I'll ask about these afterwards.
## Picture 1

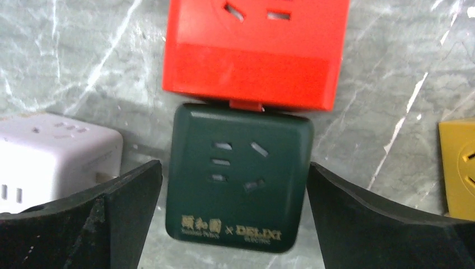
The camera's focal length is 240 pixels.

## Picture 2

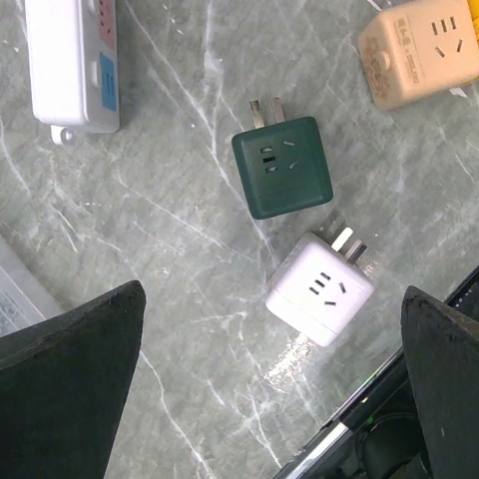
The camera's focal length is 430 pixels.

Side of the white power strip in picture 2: left.
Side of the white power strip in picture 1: left.
